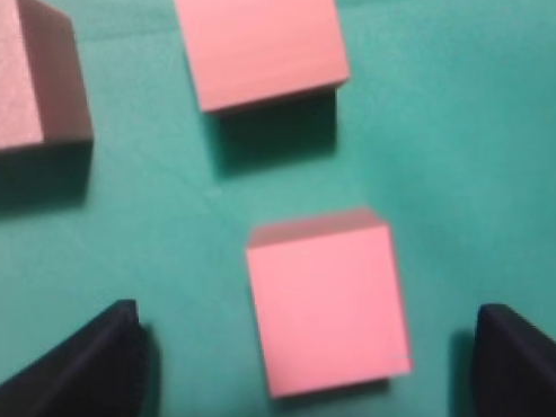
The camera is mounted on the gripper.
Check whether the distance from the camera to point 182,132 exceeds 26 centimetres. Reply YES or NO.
NO
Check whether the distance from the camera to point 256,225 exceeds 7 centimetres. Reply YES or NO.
YES
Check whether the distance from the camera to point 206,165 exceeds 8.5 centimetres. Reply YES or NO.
YES
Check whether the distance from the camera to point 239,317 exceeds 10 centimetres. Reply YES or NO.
YES
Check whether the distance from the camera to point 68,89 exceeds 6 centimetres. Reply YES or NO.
YES
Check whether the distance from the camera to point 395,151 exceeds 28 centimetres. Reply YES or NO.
NO
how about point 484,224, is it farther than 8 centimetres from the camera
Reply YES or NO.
YES
